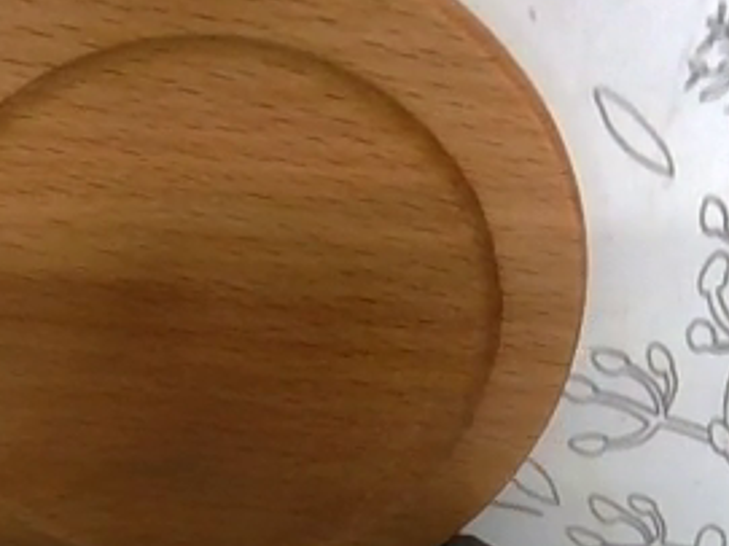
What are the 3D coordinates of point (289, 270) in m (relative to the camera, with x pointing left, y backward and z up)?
(0.009, -0.125, 0.000)

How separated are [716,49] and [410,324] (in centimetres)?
4.5

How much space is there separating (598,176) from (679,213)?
0.01 m

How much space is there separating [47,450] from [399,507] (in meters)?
0.05

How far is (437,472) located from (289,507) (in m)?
0.02

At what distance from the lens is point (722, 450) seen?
0.15m

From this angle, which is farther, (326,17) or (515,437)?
(515,437)

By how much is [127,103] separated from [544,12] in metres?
0.05

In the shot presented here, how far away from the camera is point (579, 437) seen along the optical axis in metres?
0.14

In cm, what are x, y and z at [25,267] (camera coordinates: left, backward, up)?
(4.0, -12.1, 0.1)

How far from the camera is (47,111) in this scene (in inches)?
4.52

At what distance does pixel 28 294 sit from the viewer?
12.2 cm

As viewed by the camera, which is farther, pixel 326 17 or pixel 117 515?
pixel 117 515

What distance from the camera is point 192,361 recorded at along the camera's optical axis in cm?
12.8

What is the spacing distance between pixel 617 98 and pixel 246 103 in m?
0.04

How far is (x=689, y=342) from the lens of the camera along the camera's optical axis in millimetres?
142

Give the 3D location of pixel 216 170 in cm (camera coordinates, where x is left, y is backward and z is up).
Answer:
(1.7, -12.0, 1.1)

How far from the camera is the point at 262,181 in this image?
0.12 m

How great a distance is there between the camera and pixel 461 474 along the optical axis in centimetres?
13.8

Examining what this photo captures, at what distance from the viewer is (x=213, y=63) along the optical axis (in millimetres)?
115
